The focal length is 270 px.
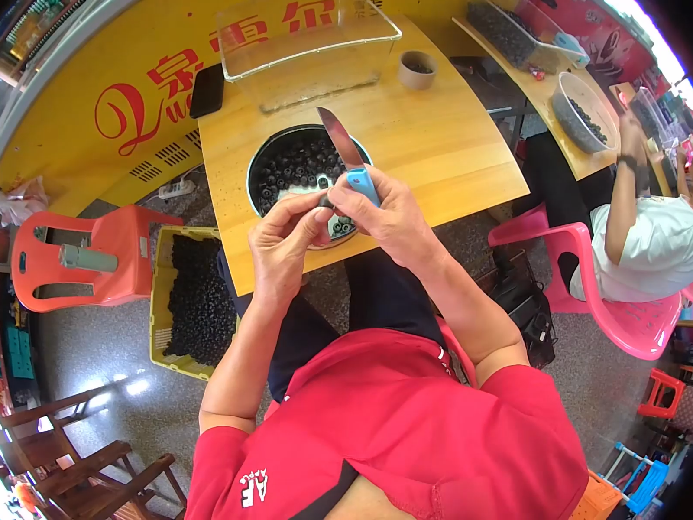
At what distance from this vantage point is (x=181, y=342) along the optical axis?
78.2cm

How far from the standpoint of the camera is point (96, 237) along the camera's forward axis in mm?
656

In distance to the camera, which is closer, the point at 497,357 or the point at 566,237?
the point at 497,357

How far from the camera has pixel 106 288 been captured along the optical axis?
24.95 inches

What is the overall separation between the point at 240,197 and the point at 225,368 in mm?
292

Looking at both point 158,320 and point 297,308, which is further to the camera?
point 158,320

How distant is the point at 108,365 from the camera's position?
0.874 meters

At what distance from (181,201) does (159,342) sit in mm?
608

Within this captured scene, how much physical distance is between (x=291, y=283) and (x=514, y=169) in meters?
0.488

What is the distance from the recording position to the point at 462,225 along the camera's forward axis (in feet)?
3.193

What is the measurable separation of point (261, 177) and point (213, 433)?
397 millimetres

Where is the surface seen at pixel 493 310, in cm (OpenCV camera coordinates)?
(19.0, 6.3, 30.1)

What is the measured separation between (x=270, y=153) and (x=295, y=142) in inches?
1.89

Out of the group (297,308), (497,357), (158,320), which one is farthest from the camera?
(158,320)

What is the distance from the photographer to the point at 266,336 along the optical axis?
29.9 centimetres

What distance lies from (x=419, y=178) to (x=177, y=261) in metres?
0.831

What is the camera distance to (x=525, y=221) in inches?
28.84

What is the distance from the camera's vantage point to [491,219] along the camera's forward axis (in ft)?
3.163

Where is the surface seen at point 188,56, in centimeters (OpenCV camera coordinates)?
(-36.8, -50.9, 42.0)

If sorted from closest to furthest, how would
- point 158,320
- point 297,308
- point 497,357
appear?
point 497,357, point 297,308, point 158,320

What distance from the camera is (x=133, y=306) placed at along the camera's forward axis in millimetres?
925

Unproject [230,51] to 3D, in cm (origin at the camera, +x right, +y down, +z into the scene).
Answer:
(-26.2, -50.7, 44.6)
